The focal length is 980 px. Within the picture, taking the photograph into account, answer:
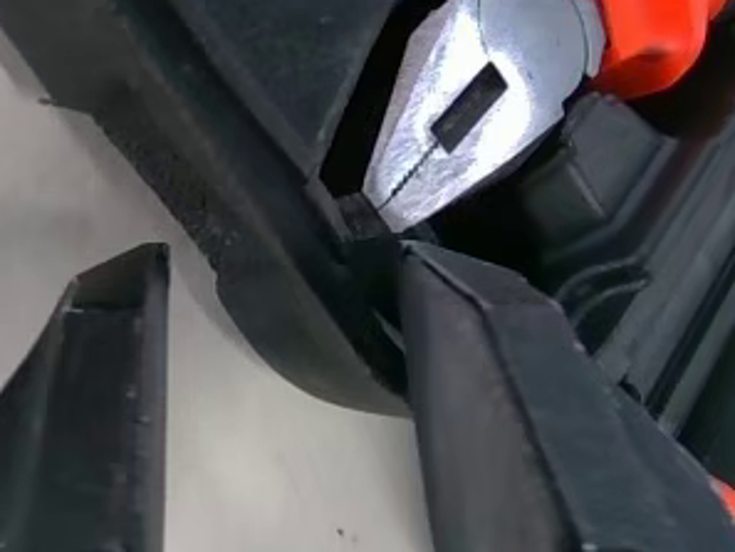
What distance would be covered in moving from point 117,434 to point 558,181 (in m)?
0.080

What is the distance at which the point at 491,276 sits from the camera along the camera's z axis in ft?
0.318

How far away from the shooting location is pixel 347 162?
10.7 centimetres

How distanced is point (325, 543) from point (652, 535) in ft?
0.222

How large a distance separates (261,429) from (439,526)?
1.57 inches

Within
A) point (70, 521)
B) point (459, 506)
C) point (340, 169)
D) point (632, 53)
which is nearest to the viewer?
point (70, 521)

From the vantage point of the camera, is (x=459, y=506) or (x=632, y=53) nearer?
(x=459, y=506)

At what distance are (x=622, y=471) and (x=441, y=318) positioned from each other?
1.03 inches

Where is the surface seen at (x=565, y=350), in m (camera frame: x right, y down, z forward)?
(0.015, 0.006, 0.078)

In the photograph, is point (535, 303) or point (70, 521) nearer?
point (70, 521)

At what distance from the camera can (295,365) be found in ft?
0.371

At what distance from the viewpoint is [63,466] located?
0.063 m

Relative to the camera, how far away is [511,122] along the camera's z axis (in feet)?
0.405

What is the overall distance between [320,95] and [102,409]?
1.81 inches

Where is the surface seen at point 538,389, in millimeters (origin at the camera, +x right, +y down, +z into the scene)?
(12, 8, 73)

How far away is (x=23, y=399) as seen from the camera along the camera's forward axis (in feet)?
0.226

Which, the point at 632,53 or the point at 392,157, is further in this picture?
the point at 632,53

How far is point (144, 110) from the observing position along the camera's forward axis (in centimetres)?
9.2

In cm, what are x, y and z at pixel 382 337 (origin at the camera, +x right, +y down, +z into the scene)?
(0.1, 0.6, 10.3)

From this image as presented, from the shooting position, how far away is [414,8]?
0.389 ft

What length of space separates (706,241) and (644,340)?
0.021 m

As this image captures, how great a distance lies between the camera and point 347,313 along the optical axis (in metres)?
0.100

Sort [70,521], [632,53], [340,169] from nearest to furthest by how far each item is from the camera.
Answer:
[70,521]
[340,169]
[632,53]
